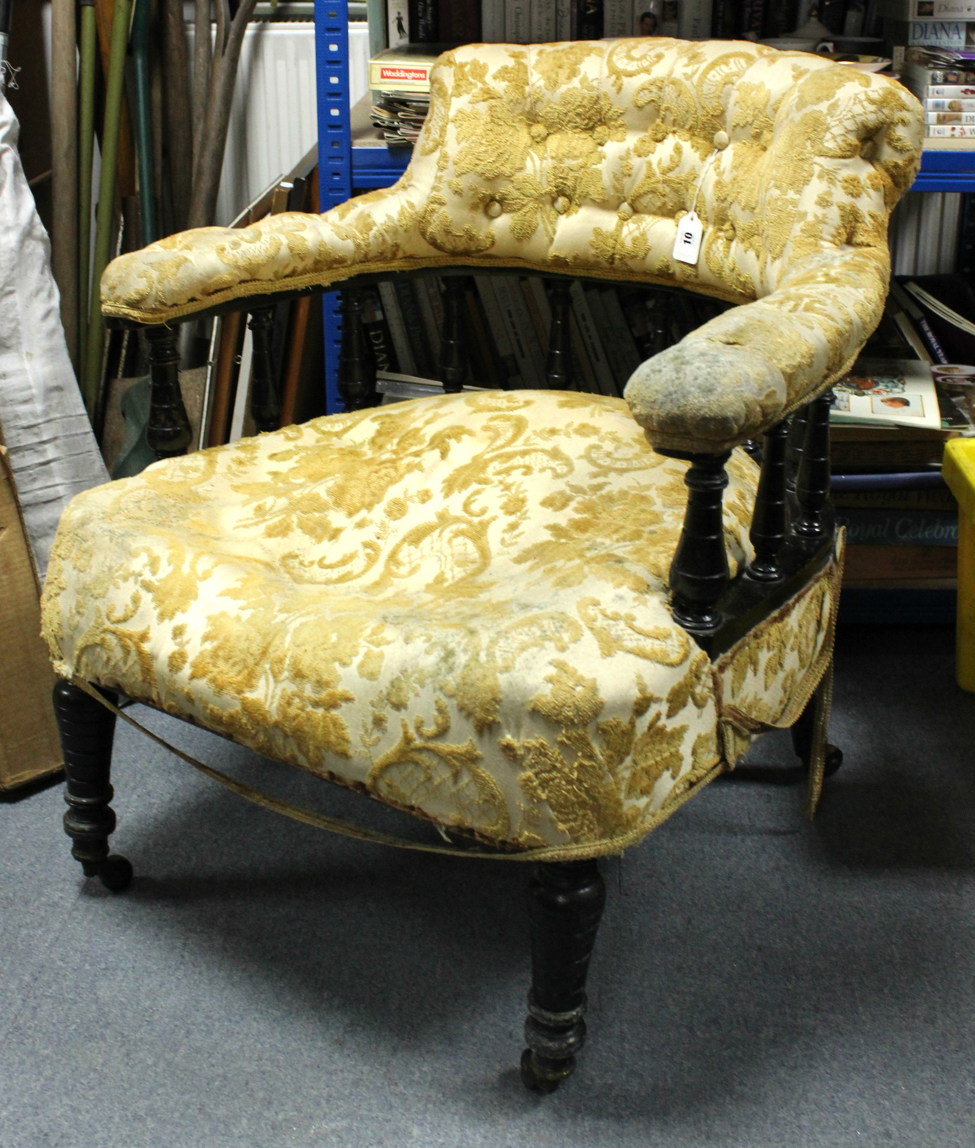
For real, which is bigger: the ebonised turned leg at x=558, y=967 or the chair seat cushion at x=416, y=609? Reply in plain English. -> The larger object between the ebonised turned leg at x=558, y=967 and the chair seat cushion at x=416, y=609 turns out to be the chair seat cushion.
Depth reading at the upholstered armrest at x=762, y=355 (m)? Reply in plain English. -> The z-distance from the camera to the upholstered armrest at x=762, y=355 is 1.35 m.
